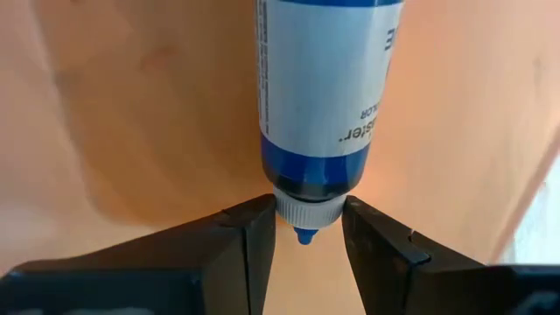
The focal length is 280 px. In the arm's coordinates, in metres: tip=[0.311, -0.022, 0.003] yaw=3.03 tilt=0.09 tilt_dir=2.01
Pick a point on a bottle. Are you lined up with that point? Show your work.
Bottle: pixel (325, 38)
Going straight down, the gripper lands at: (313, 206)
Error right in the picture ≈ -0.004 m
Error up in the picture ≈ 0.060 m
Picture right, in the arm's axes = (cos(yaw), sin(yaw)) = (cos(3.03), sin(3.03)) = (-0.994, 0.111)
Picture up, in the arm's axes = (-sin(yaw), cos(yaw)) = (-0.111, -0.994)
Move = error right × picture right + error up × picture up = -0.004 × (-0.994, 0.111) + 0.060 × (-0.111, -0.994) = (-0.003, -0.060) m
New position = tip + move = (0.311, -0.022) + (-0.003, -0.060) = (0.308, -0.082) m
Length of the move = √((-0.003)² + (-0.060)²) = 0.060 m
Lined up (within 0.02 m)? 0.060 ≥ 0.02, so no
